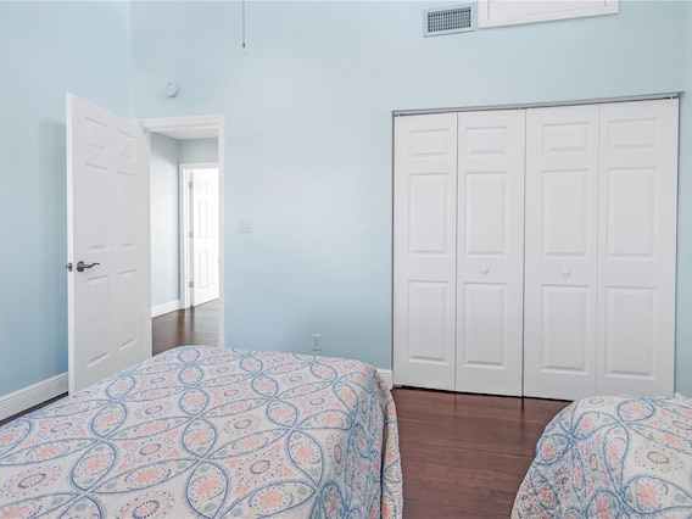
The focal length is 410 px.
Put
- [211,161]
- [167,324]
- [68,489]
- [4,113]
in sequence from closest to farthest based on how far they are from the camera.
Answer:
[68,489], [4,113], [167,324], [211,161]

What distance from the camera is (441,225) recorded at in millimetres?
2928

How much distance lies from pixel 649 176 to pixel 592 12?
1.09m

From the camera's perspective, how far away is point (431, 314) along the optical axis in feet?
9.72

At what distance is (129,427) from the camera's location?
1.08 m

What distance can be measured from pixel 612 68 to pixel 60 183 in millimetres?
3698

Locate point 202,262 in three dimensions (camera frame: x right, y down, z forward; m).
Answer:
(-2.19, 0.05, 6.29)

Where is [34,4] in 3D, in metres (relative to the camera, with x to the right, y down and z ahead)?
(-1.96, -1.61, 2.58)

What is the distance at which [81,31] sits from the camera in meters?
2.91

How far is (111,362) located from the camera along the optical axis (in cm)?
294

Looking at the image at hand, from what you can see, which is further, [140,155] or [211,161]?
[211,161]

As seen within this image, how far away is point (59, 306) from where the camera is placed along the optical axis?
2812mm

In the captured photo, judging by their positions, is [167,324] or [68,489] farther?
[167,324]

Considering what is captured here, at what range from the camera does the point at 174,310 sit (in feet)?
19.3

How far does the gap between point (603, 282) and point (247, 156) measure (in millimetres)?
2652

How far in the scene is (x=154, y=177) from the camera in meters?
5.43

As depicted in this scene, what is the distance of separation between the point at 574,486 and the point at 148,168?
3439 millimetres

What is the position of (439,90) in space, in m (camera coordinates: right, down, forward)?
(0.64, -1.16, 2.86)

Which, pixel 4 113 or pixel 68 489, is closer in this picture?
pixel 68 489

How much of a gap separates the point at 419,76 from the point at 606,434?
248 centimetres

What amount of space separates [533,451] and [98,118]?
10.9 ft

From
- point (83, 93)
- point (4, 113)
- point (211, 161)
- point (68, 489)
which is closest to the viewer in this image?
point (68, 489)

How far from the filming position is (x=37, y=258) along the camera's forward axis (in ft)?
8.68
